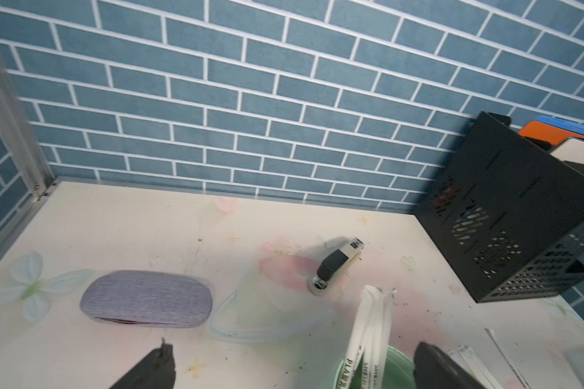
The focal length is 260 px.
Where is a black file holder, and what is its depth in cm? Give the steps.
Position in the image: (511, 213)
Edge pixels: (468, 291), (558, 159)
Size in pixels = sqrt((558 - 468)^2 + (291 - 159)^2) = 160 px
Physical size: about 27.8 cm
Distance = focal length * physical size / size in pixels = 260 * 27.8 / 160 = 45.2 cm
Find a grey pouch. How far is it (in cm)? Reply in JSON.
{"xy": [150, 299], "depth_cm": 34.3}
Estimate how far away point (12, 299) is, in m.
0.334
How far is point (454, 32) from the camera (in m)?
0.451
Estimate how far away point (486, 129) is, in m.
0.513
